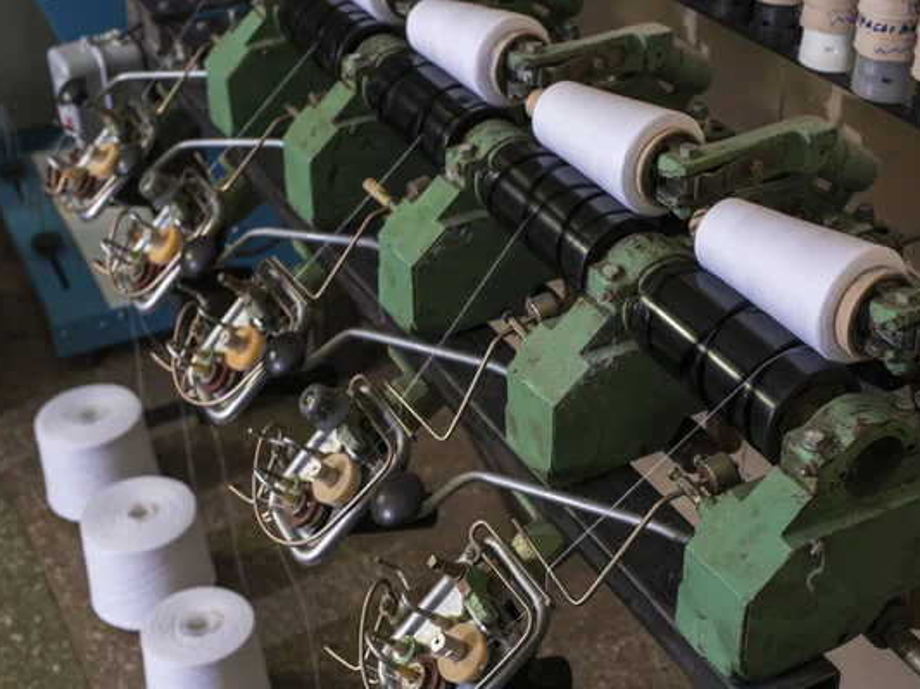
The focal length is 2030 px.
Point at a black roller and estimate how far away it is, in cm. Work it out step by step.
Position in the image: (734, 354)
Edge pixels: (641, 287), (813, 411)
Span in pixels = √((813 - 641)² + (411 - 287)²) = 212 px
True span ≈ 15.2 cm
Depth = focal length × true span / span in pixels = 2030 × 15.2 / 212 = 145.5 cm
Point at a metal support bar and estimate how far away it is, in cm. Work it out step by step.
Position in the image: (551, 499)
Edge pixels: (434, 493), (689, 534)
Span in pixels = √((689 - 434)² + (534 - 493)²) = 258 px
True span ≈ 19.3 cm
Depth = focal length × true span / span in pixels = 2030 × 19.3 / 258 = 151.9 cm
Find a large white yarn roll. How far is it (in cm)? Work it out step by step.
Position in the image: (789, 268)
Edge pixels: (699, 225), (905, 273)
Span in pixels = √((905 - 699)² + (273 - 225)²) = 212 px
True span ≈ 14.7 cm
Depth = focal length × true span / span in pixels = 2030 × 14.7 / 212 = 140.8 cm
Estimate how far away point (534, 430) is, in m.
1.546
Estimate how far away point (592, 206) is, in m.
1.584
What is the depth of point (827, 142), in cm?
152.1
